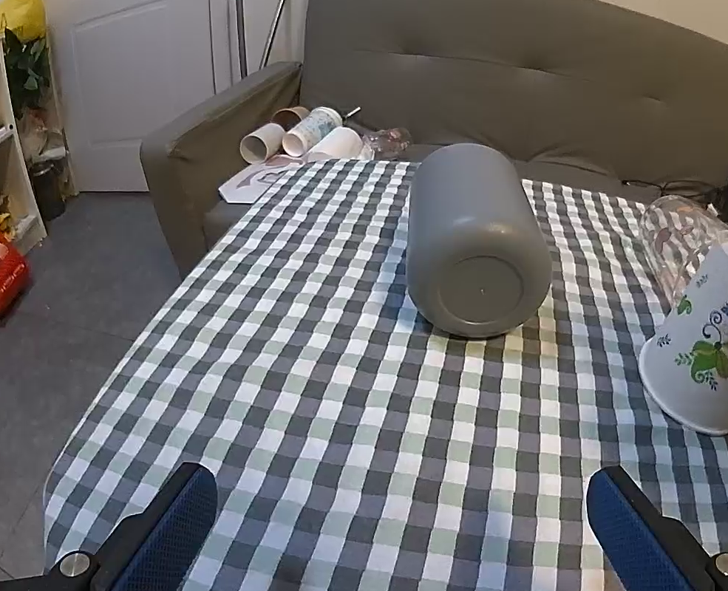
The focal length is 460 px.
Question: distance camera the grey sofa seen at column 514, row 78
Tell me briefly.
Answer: Approximately 37.7 in.

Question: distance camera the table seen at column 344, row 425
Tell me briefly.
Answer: Approximately 7.1 in.

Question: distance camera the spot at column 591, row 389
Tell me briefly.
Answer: Approximately 7.6 in.

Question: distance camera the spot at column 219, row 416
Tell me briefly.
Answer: Approximately 7.2 in.

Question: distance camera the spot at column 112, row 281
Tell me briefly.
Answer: Approximately 46.5 in.

